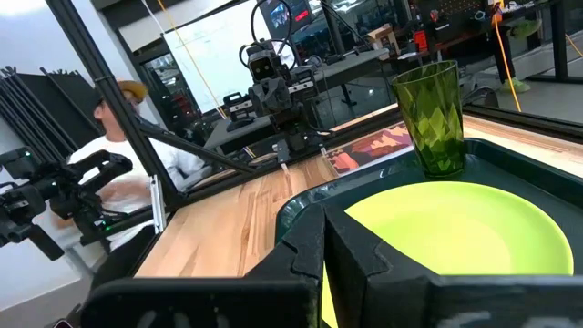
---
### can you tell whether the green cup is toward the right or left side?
right

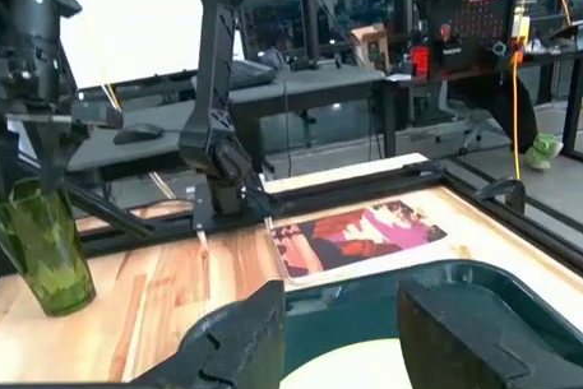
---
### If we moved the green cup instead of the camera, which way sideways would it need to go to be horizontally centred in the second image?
right

